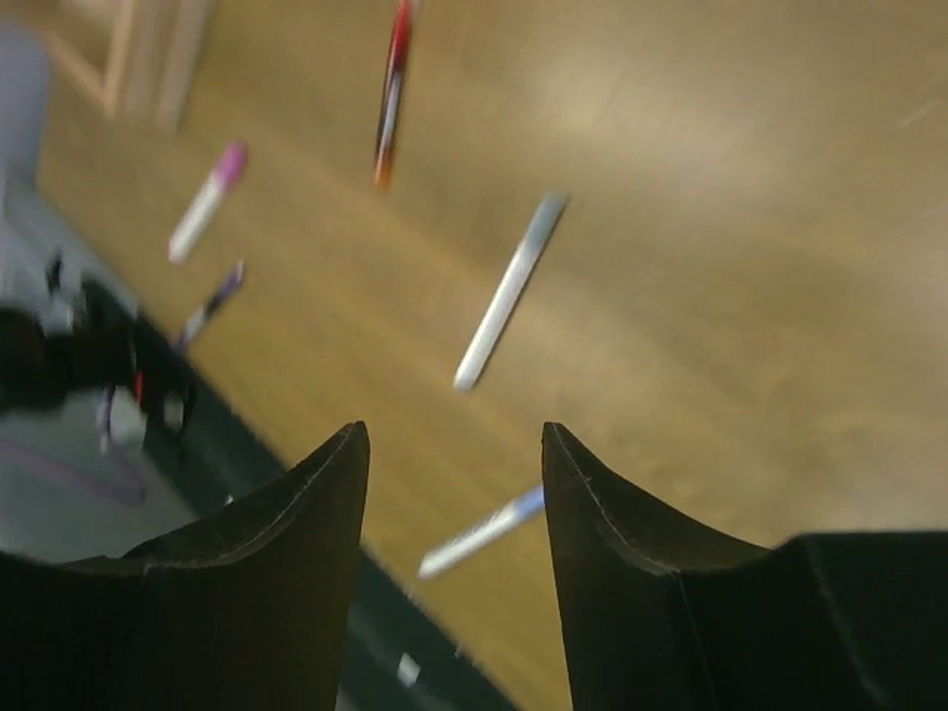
Euclidean distance to the pale pink pen from fingertips	405 millimeters
